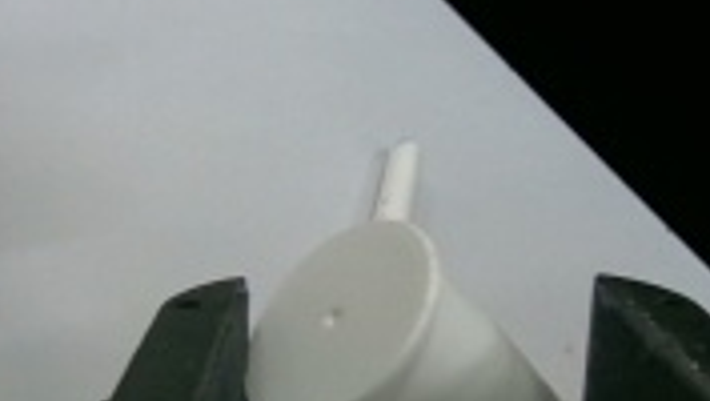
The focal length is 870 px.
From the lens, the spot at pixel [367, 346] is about 0.09 m away.
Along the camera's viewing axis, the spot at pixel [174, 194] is 0.25 m out.
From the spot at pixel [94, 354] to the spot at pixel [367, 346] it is 0.12 m.
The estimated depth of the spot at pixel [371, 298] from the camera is 0.10 m.
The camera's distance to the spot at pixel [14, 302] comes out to 0.19 m.
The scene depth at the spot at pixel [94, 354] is 0.20 m.
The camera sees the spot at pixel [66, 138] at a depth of 0.25 m.
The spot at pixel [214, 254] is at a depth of 0.24 m.
